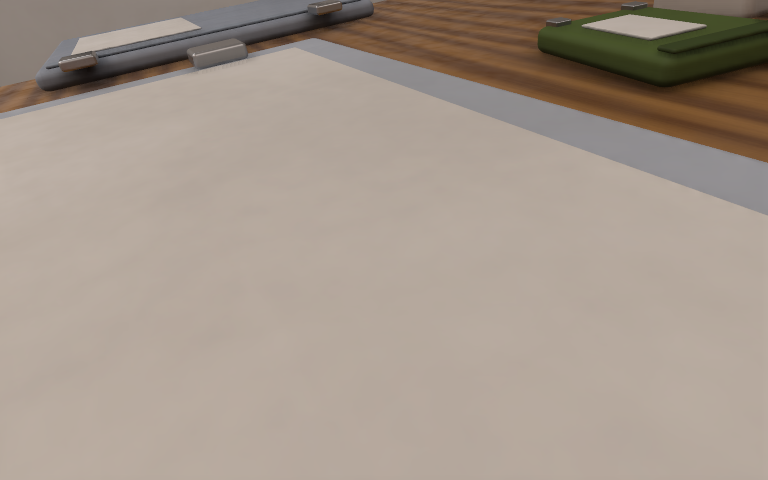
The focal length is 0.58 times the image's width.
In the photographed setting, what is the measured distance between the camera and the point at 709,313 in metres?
0.116

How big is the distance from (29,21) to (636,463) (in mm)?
1718

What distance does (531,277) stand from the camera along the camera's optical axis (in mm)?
137

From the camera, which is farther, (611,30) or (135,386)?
(611,30)

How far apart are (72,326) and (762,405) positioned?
18.8 cm

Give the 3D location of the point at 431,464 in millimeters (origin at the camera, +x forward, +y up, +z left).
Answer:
(93, -46, -10)

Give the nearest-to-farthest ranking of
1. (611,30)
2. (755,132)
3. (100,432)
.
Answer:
(100,432), (755,132), (611,30)

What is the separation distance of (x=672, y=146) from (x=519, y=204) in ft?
0.278

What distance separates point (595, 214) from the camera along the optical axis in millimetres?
159

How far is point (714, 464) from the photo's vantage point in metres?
0.086

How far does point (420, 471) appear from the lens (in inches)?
3.64

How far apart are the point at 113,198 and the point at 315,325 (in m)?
0.160

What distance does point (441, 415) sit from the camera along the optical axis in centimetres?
10.2

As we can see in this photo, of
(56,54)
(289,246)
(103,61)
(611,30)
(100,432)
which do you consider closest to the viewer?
(100,432)

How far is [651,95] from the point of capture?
13.46 inches

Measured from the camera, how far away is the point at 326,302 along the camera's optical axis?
0.140m

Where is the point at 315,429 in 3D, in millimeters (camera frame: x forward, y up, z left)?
(104, -43, 16)

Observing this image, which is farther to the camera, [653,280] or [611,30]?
[611,30]

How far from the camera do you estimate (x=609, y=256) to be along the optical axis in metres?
0.139

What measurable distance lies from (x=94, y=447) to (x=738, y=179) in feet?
0.733

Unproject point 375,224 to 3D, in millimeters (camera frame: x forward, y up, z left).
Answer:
(174, 6, 3)

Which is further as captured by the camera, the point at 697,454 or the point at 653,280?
the point at 653,280
